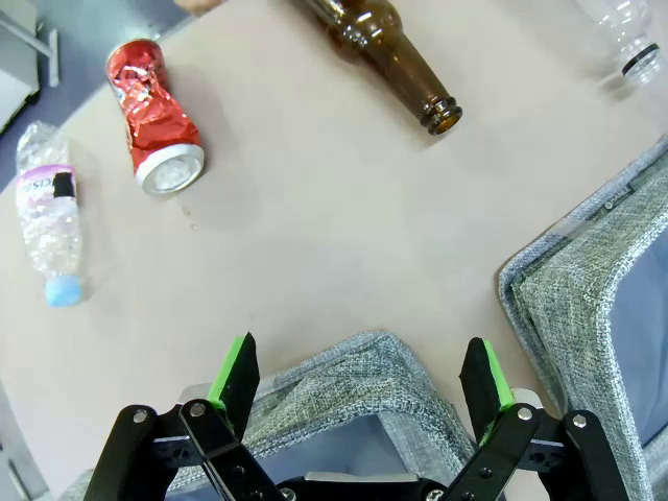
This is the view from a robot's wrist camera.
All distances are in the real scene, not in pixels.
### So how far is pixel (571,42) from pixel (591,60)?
A straight line from pixel (571,42) to pixel (591,60) would be 2.4 cm long.

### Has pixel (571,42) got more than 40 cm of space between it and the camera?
No.

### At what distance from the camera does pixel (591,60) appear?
From the viewpoint of this photo, pixel (591,60) is 24.4 cm away.

